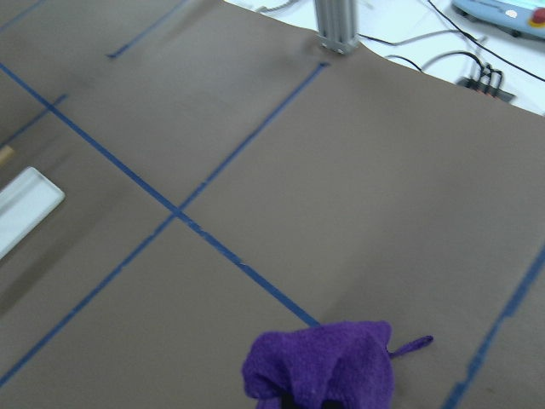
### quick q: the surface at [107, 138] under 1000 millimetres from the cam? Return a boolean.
true

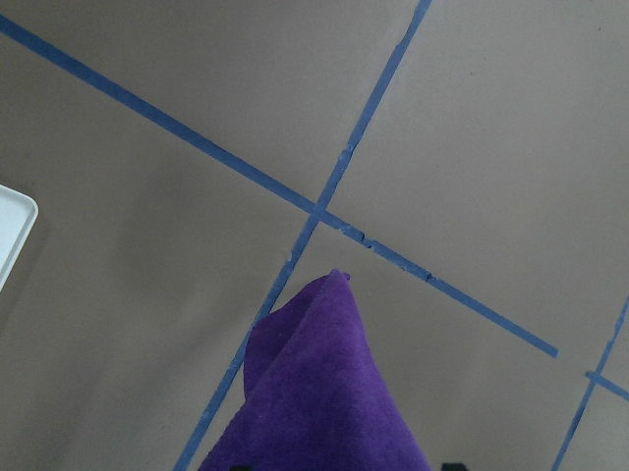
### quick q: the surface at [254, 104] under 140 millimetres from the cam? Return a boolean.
false

